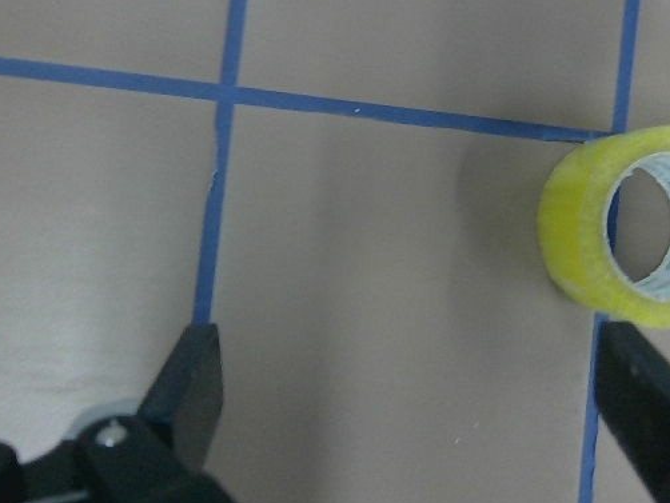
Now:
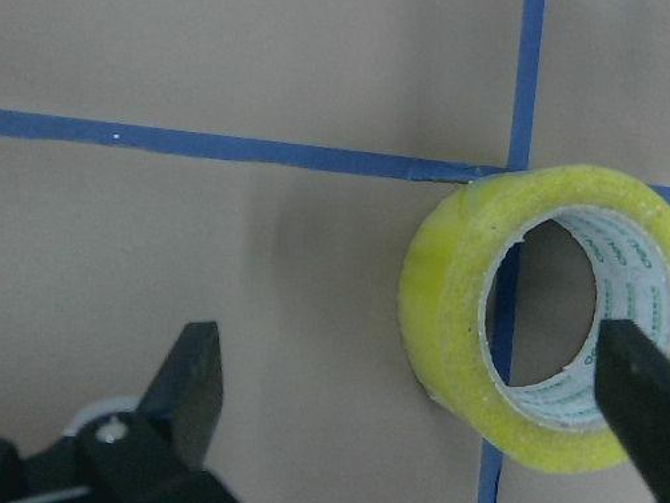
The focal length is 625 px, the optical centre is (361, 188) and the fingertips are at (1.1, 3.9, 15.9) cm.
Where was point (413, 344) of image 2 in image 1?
[549, 251]
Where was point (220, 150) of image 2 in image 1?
[421, 119]
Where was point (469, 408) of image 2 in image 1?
[595, 283]
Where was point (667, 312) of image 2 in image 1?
out of view
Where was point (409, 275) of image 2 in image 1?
[545, 205]
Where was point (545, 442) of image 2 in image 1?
[645, 306]
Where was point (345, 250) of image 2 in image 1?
[501, 189]
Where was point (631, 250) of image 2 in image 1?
out of view
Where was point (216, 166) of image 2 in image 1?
[419, 131]
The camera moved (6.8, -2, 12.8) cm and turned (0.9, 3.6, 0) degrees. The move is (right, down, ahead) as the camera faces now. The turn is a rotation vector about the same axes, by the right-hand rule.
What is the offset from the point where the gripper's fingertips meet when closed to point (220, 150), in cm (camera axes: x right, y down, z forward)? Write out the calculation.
Match in image 1: (421, 119)
Lens distortion: small
With the camera's turn undone = (421, 119) rotated by (-0.9, -3.6, 0) degrees = (381, 129)
Shift in x = 381 - 220 = 161 px
Pixels from centre = 381 - 361 = 20 px
Depth = (focal length * move right - pixels from centre * move ahead) / shift = (625 * 6.8 - 20 * 12.8) / 161 = (4250 - 256) / 161 = 3994 / 161 = 24.8 cm
Right of the camera = (x - centre x) * depth / focal length = (220 - 361) * 24.8 / 625 = -5.6 cm
Down from the camera = (y - centre y) * depth / focal length = (150 - 188) * 24.8 / 625 = -1.5 cm
Offset = (right, down, depth) - fingertips = (-5.6, -1.5, 24.8) - (1.1, 3.9, 15.9) = (-6.7, -5.4, 8.9) cm
Between the fingers? no
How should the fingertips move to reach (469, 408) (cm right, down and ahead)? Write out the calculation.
Match in image 1: (595, 283)
Lens distortion: small
With the camera's turn undone = (595, 283) rotated by (-0.9, -3.6, 0) degrees = (552, 291)
Shift in y = 291 - 408 = -117 px
Pixels from centre = 291 - 188 = 103 px
Depth = (focal length * move down - pixels from centre * move ahead) / shift = (625 * (-2) - 103 * 12.8) / (-117) = (-1250 - 1318.4) / (-117) = -2568.4 / (-117) = 22.0 cm
Right of the camera = (x - centre x) * depth / focal length = (469 - 361) * 22.0 / 625 = 3.8 cm
Down from the camera = (y - centre y) * depth / focal length = (408 - 188) * 22.0 / 625 = 7.7 cm
Offset = (right, down, depth) - fingertips = (3.8, 7.7, 22.0) - (1.1, 3.9, 15.9) = (2.7, 3.8, 6.1) cm
Between the fingers? no
